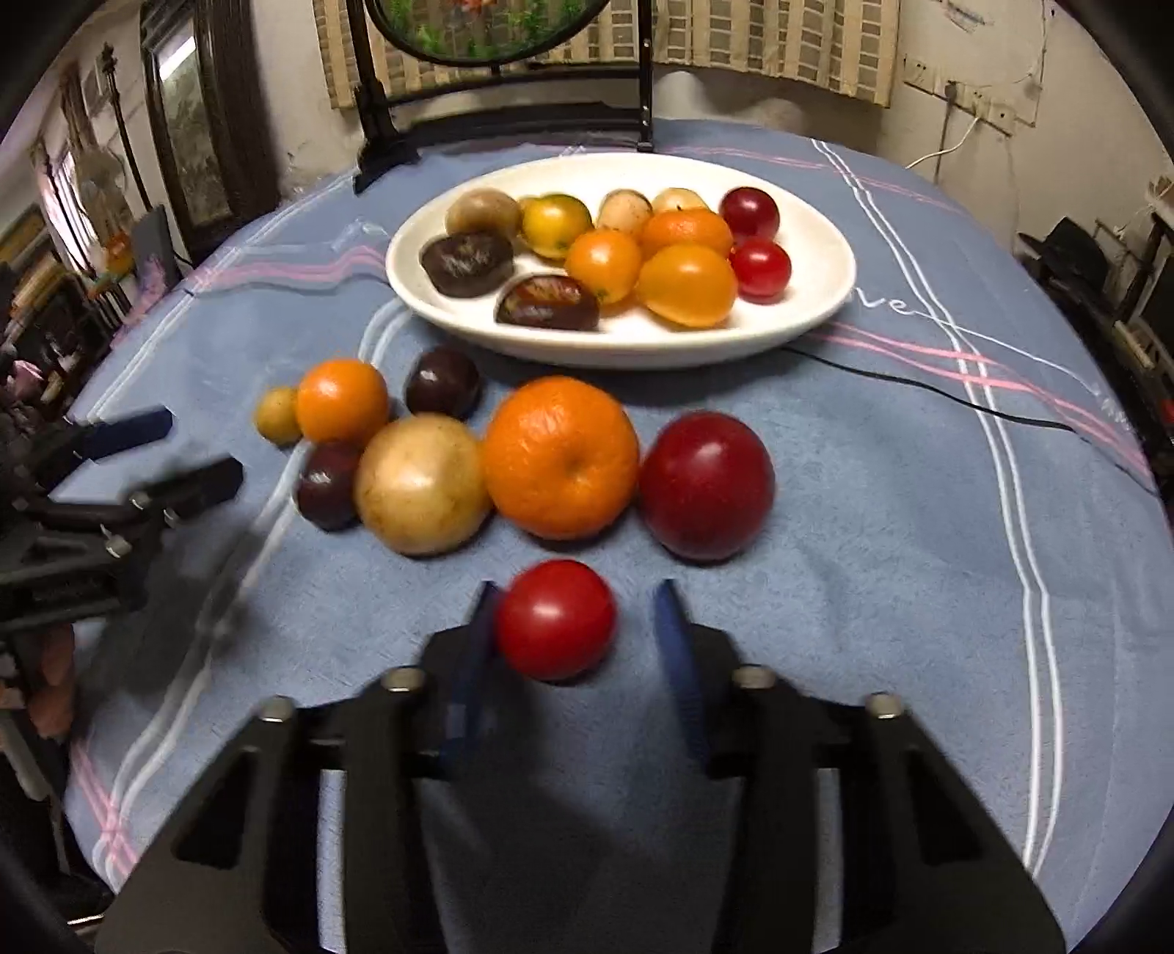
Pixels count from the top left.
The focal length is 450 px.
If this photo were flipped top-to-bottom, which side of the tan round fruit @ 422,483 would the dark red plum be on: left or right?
right

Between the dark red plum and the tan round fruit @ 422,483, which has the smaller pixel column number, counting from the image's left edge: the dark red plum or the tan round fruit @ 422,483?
the tan round fruit

